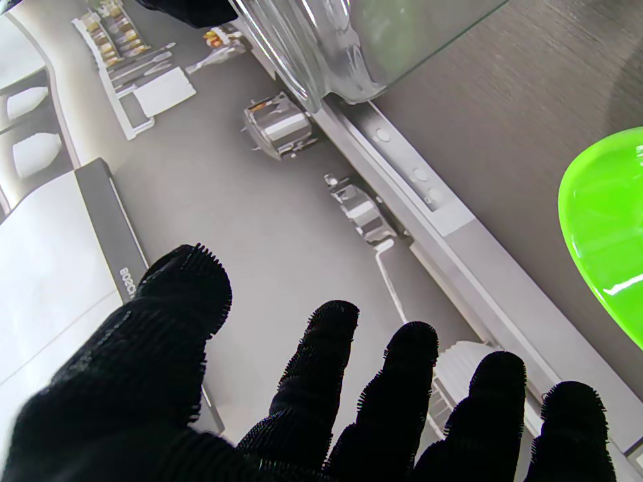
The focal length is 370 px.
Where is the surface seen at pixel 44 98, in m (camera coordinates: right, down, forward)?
(-0.548, -0.283, 0.781)

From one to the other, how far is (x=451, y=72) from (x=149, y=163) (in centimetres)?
51.4

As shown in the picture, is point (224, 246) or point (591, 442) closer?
point (591, 442)

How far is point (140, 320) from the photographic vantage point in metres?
0.067

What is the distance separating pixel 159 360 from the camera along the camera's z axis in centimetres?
6.4

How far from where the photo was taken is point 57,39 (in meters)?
0.872

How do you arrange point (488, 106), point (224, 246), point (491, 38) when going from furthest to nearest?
point (224, 246) > point (488, 106) > point (491, 38)

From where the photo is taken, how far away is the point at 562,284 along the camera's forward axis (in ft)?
1.257

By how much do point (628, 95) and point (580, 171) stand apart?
6.3 centimetres

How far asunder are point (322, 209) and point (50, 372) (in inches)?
17.43

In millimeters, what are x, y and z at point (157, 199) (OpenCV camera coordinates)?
(-260, -64, 609)

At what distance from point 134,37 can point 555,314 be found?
3.122 feet

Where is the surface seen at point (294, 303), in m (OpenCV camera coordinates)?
(-0.035, 0.084, 0.491)

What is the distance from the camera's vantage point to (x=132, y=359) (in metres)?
0.062

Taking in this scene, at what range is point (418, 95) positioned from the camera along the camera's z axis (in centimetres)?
43.4

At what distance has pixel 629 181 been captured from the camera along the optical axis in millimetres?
170

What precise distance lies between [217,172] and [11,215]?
0.359 m

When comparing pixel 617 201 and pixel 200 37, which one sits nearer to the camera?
pixel 617 201

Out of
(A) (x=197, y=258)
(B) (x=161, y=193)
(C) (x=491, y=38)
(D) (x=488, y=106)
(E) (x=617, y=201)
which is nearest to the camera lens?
(A) (x=197, y=258)

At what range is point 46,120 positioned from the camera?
2.433 ft

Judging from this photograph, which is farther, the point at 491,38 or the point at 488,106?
the point at 488,106

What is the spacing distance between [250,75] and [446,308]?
54.9 centimetres

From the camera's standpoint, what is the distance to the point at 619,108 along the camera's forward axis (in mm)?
192
